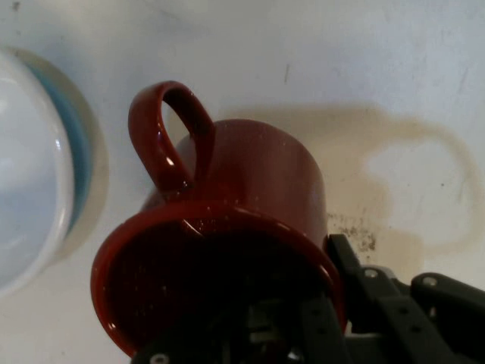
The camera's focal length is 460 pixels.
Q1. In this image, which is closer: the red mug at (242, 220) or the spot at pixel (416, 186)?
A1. The red mug at (242, 220) is closer to the camera.

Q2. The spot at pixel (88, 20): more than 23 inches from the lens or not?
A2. no

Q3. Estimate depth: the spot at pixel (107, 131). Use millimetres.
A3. That's 294 millimetres.

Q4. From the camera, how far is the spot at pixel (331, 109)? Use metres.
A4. It's 0.263 metres away.

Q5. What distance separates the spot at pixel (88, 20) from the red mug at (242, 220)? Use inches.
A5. They're about 8.3 inches apart.

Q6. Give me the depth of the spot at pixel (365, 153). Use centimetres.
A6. Looks like 26.4 centimetres.

